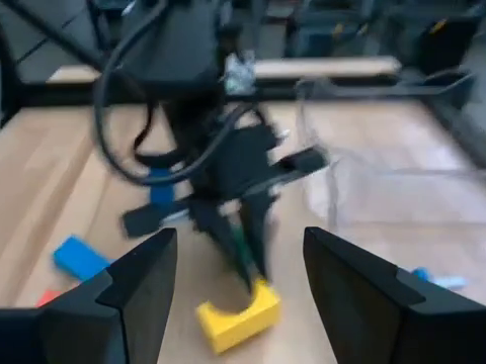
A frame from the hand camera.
Were the blue block at (78, 259) dragged directly away from the gripper, would it drift left or right in this view? -> Left.
In this photo, which edge of the blue block at (78, 259) faces toward the yellow block at (229, 328): right or left? -> Right.
